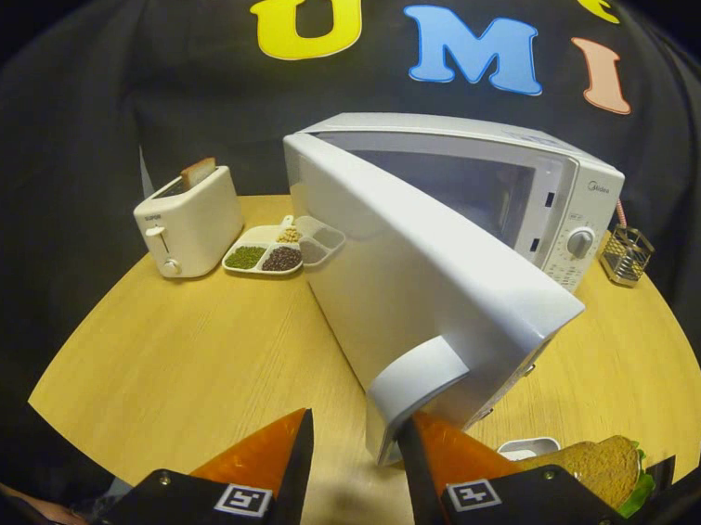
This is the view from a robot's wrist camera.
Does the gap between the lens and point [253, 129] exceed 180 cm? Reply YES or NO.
NO
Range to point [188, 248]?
I'd estimate 46.7 cm.
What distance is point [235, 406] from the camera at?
It's 29.3 cm away.
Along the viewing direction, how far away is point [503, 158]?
It's about 29.4 cm away.
